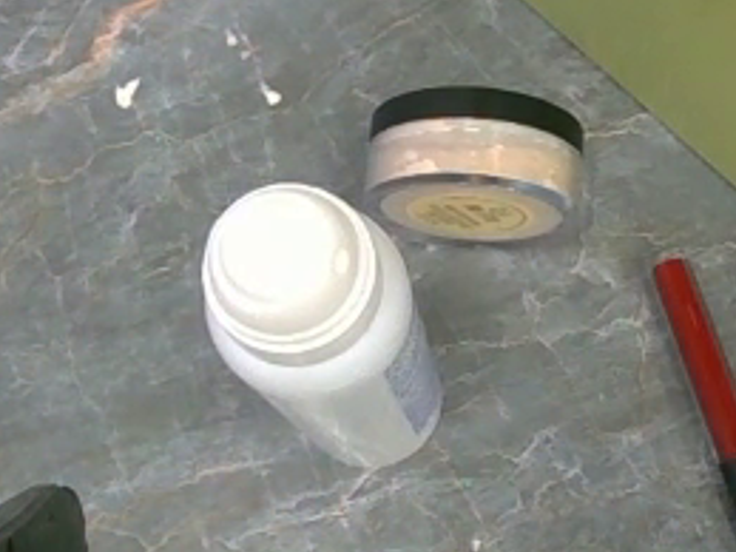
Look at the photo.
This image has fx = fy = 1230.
How far is the point at (x=493, y=155) from me, looking through this camera? -> approx. 12.9 inches
How far is the point at (x=117, y=35) from me, looking through this camera? -> approx. 16.4 inches
How far is the point at (x=260, y=115) from me, looking through this camera? -> approx. 15.9 inches
How far is the point at (x=598, y=257) from me, looking through this camera? -> approx. 14.9 inches
How far is the point at (x=143, y=254) from me, looking through this camera? -> approx. 15.6 inches
